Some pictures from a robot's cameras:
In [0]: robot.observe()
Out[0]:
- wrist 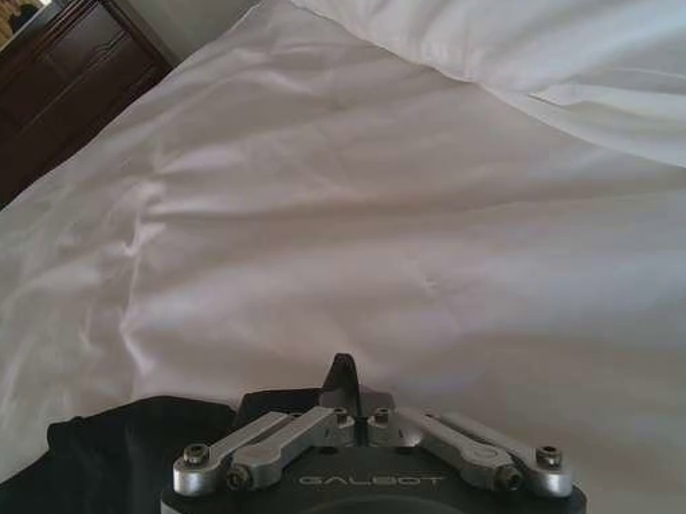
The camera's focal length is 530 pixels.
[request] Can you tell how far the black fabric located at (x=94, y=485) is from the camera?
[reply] roughly 14.0 inches
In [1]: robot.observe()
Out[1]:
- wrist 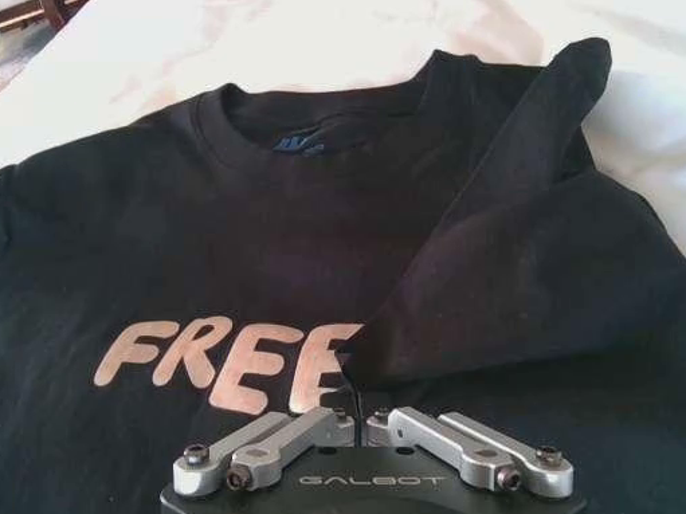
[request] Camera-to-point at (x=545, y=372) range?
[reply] roughly 7.5 inches
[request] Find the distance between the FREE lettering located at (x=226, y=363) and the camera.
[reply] roughly 10.3 inches
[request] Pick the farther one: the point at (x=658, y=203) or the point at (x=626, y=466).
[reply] the point at (x=658, y=203)
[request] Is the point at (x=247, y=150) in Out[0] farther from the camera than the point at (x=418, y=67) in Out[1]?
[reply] yep
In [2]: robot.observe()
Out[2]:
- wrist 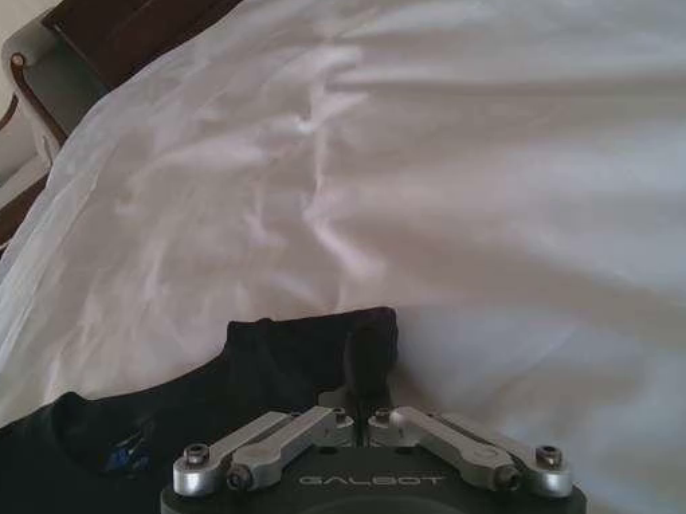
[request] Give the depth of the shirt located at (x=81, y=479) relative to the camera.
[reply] roughly 12.5 inches
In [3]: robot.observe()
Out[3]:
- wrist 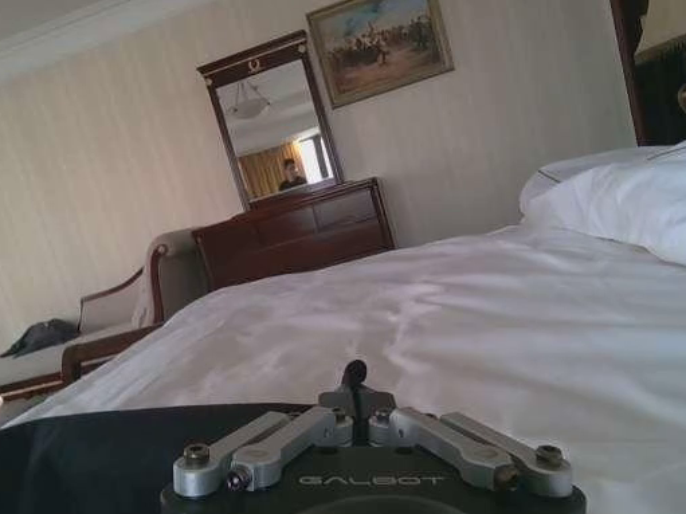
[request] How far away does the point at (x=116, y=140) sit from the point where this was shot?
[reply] roughly 144.3 inches
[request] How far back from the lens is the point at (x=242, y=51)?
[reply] roughly 133.5 inches
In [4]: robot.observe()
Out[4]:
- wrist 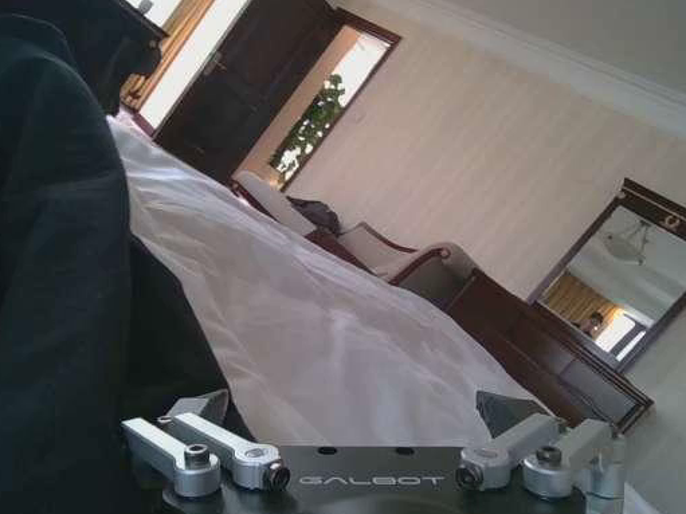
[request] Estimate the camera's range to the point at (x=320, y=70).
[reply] roughly 203.9 inches
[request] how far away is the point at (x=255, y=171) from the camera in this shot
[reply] roughly 211.5 inches
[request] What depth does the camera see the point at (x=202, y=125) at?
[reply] roughly 193.7 inches
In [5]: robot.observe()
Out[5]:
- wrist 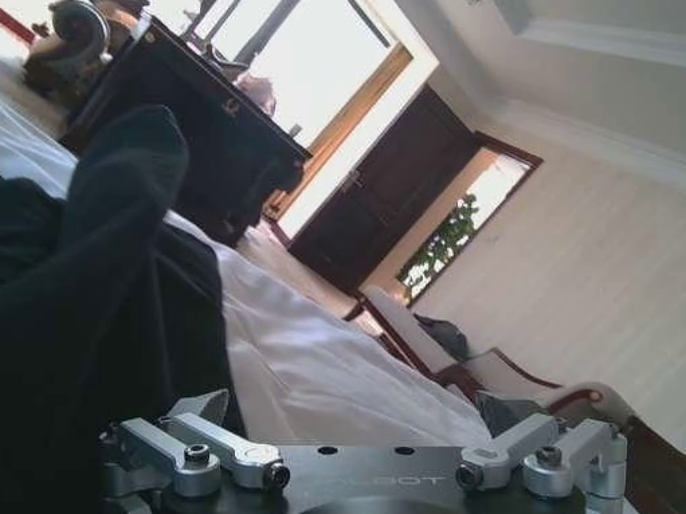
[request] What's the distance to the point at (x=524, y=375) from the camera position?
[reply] roughly 140.9 inches
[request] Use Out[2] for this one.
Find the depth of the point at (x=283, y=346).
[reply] roughly 11.7 inches
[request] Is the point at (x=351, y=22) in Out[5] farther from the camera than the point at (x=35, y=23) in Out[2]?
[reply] yep
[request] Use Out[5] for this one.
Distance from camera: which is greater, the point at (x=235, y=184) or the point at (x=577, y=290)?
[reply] the point at (x=577, y=290)
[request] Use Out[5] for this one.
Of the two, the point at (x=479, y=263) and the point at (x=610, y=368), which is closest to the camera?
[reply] the point at (x=610, y=368)
